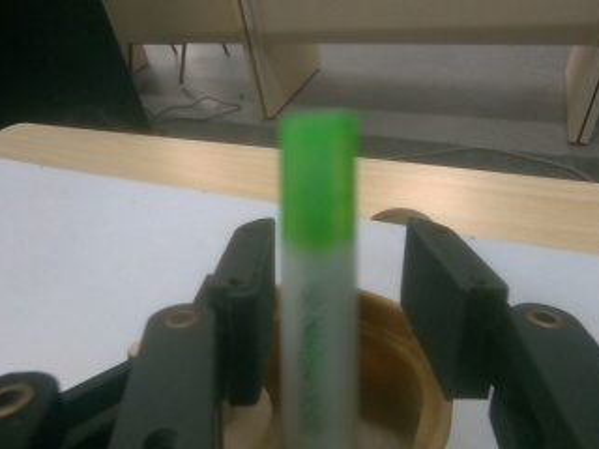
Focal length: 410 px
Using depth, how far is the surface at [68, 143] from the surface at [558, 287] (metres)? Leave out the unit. 0.498
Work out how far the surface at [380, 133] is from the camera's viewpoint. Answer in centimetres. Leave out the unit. 153.5
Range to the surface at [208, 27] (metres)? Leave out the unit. 1.538
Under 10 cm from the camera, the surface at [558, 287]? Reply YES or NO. NO
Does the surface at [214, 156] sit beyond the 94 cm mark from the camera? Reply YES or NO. NO
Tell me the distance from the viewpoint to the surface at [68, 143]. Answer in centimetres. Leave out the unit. 47.2
